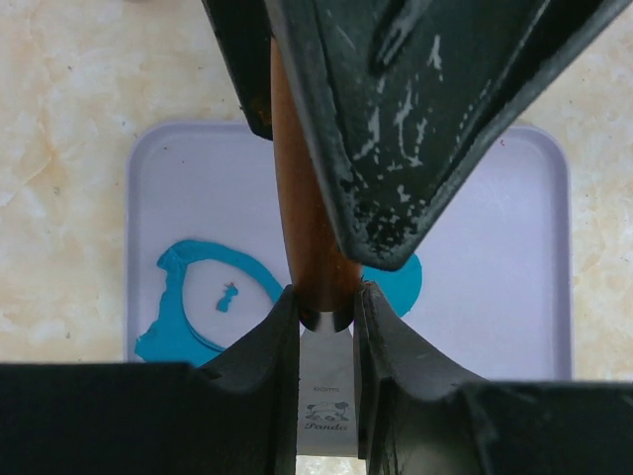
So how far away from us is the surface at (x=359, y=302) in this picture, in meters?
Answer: That's 0.129 m.
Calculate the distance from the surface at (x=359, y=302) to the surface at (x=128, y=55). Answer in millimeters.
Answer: Somewhere around 275 mm.
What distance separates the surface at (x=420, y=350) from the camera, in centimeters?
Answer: The depth is 9.1 cm.
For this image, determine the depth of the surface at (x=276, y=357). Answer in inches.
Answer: The camera is 3.3 in from the surface at (x=276, y=357).
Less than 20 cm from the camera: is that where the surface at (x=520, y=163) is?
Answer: no
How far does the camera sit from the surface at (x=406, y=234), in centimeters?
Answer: Looks like 7.2 cm.
